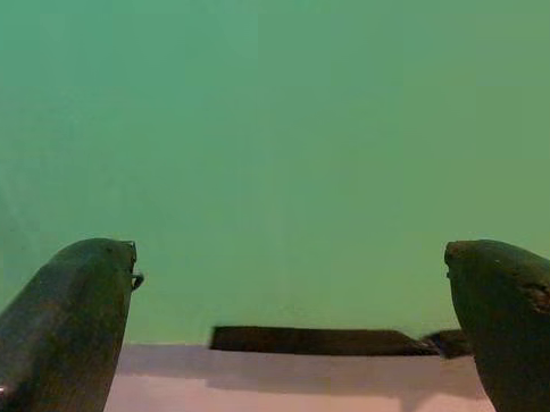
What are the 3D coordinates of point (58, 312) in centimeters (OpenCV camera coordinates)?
(-3.1, 1.5, 6.5)

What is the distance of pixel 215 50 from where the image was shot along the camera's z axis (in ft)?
0.616

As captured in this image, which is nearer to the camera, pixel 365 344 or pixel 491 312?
pixel 491 312

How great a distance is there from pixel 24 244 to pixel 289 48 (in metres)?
0.172

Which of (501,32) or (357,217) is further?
(357,217)

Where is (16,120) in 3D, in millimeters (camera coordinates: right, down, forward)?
(-119, -39, 207)

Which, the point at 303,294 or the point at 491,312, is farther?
the point at 303,294

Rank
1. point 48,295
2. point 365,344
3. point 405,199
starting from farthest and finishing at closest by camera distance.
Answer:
point 365,344, point 405,199, point 48,295

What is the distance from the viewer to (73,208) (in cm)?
22.8

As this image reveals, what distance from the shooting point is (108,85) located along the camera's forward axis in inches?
7.75

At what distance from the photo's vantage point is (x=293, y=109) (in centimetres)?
19.7

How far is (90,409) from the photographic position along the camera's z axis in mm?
73

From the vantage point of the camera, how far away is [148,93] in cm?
19.8

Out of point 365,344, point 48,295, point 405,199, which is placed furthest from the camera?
point 365,344

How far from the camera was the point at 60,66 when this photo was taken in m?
0.194

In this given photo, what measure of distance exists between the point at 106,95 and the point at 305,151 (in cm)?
9.1

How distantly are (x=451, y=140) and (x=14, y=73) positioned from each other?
0.629 feet

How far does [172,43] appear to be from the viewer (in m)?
0.187

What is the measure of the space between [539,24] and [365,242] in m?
0.113

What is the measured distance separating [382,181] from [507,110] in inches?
2.27

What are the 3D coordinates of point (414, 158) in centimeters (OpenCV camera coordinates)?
(6.1, -2.1, 20.5)

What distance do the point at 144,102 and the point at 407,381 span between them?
0.715 feet

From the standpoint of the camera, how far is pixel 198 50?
0.617 feet
